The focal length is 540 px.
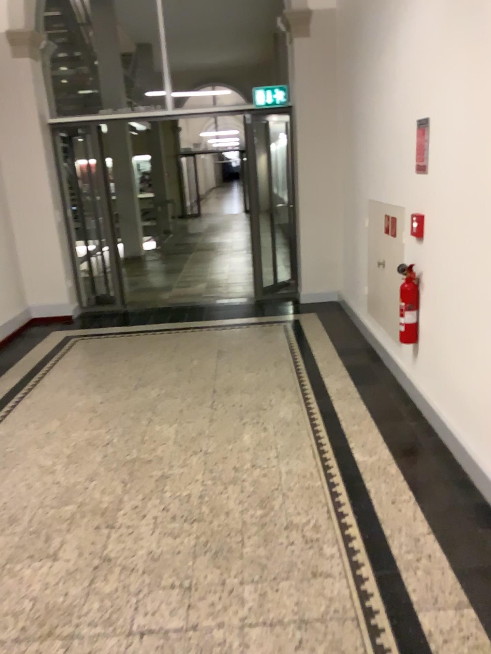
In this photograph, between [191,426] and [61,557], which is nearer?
[61,557]

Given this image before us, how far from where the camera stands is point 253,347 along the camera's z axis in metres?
4.81

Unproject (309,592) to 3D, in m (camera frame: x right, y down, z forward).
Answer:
(0.24, 1.02, 2.02)

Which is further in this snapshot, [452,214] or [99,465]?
[99,465]

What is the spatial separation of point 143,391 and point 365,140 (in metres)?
2.62

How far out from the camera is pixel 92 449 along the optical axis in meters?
3.18

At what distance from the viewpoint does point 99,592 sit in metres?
2.08

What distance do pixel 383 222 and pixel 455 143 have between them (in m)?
1.32

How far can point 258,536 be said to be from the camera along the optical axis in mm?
2342

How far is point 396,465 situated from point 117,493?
1.44m

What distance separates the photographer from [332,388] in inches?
151

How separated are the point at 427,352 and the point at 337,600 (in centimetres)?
156

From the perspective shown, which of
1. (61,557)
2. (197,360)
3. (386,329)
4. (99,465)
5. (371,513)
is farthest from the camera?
(197,360)

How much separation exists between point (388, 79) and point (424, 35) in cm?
71

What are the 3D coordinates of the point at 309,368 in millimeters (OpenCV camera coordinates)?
(513, 379, 4246)

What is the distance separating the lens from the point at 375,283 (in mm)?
4309

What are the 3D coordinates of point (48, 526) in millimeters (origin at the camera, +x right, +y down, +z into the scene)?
(-908, 959, 2498)

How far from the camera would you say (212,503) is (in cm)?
260

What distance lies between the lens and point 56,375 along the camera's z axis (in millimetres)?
4410

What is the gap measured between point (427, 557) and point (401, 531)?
18 centimetres

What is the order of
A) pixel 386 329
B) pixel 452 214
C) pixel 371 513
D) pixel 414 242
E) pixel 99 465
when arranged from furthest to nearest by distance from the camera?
1. pixel 386 329
2. pixel 414 242
3. pixel 99 465
4. pixel 452 214
5. pixel 371 513

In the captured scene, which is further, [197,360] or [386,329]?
[197,360]

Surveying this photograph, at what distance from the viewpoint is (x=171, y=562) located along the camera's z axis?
222cm
